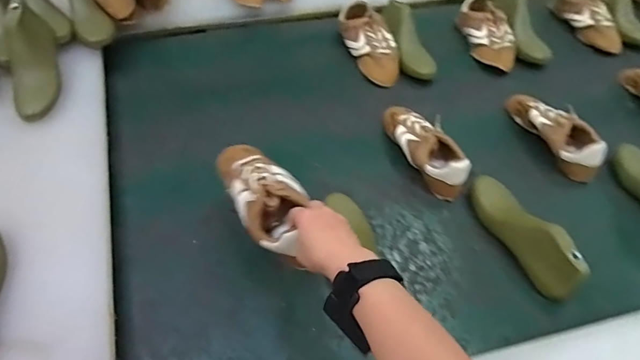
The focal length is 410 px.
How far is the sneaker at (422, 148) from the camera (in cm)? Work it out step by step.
Edge pixels: (392, 105), (460, 193)
Real size across the view ~ 20.2 cm
Apparent size = sqrt((460 - 392)**2 + (193 - 105)**2) = 111 px
Distance = focal length * real size / apparent size = 410 * 20.2 / 111 = 74.6 cm
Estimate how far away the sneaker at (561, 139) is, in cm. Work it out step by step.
Edge pixels: (514, 94), (592, 178)
Real size across the view ~ 21.9 cm
Apparent size = sqrt((592 - 514)**2 + (178 - 94)**2) = 115 px
Distance = focal length * real size / apparent size = 410 * 21.9 / 115 = 78.1 cm
